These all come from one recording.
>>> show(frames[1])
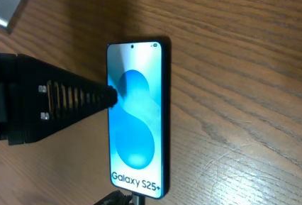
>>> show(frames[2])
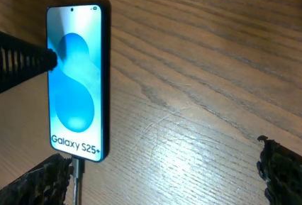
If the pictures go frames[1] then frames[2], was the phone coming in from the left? No
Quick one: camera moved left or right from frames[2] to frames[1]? Left
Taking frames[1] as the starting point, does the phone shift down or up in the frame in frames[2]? Up
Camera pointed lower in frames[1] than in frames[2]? No
